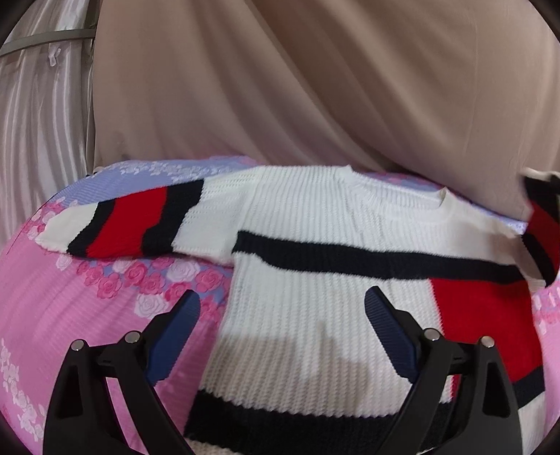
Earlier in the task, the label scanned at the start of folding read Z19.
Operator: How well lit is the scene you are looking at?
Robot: Bright and evenly lit
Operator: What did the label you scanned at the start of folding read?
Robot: The label read Z19.
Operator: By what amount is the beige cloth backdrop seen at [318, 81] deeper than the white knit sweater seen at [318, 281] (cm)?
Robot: 13.0
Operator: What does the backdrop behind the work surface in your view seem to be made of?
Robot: Fabric
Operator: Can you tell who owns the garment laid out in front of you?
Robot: No, I can't tell who owns it from the photo.
